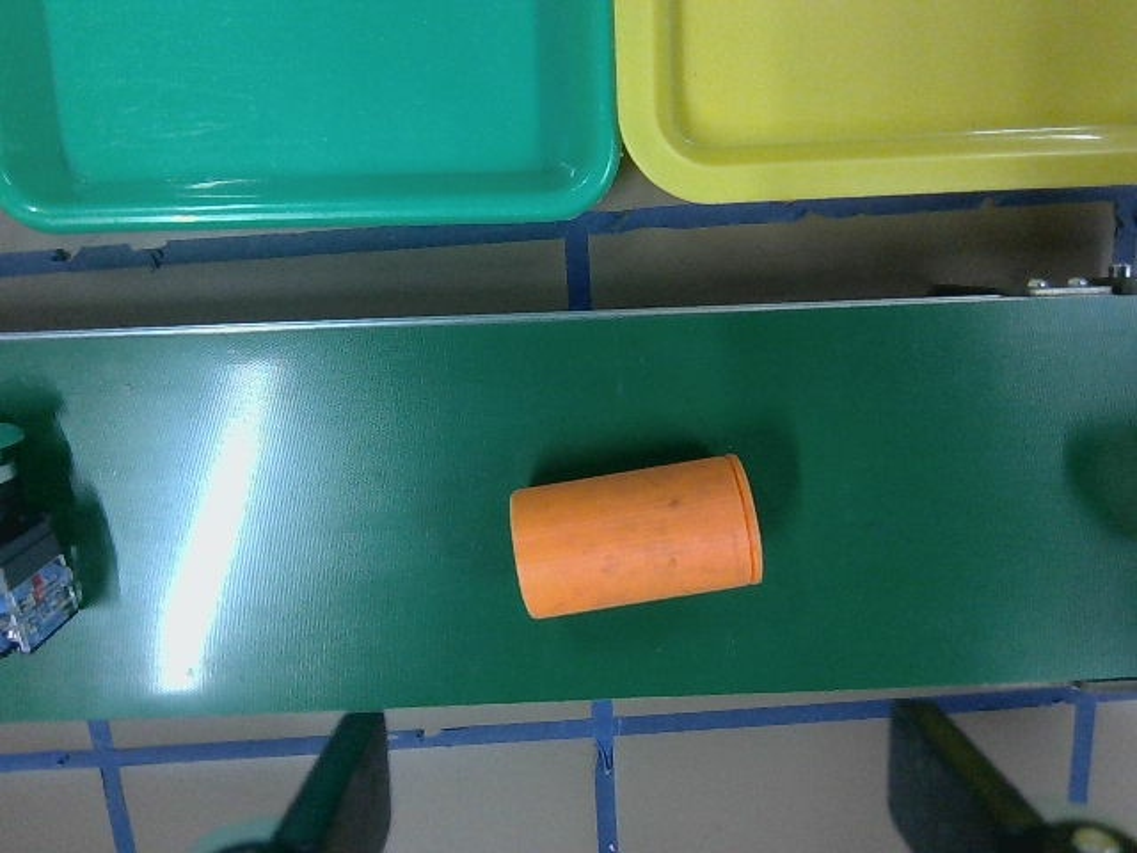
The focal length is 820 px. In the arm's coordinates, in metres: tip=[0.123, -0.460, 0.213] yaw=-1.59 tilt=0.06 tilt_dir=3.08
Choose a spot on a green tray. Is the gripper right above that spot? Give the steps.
Green tray: pixel (210, 111)
Where the gripper would land: (611, 552)
Error right in the image ≈ -0.160 m
Error up in the image ≈ 0.161 m
Image right, in the arm's axes = (cos(yaw), sin(yaw)) = (cos(-1.59), sin(-1.59)) = (-0.019, -1.000)
Image up, in the arm's axes = (-sin(yaw), cos(yaw)) = (1.000, -0.019)
Move = error right × image right + error up × image up = -0.160 × (-0.019, -1.000) + 0.161 × (1.000, -0.019) = (0.164, 0.157) m
New position = tip + move = (0.123, -0.460) + (0.164, 0.157) = (0.287, -0.303) m
Length of the move = √(0.164² + 0.157²) = 0.227 m
Lined up (within 0.02 m)? 0.227 ≥ 0.02, so no
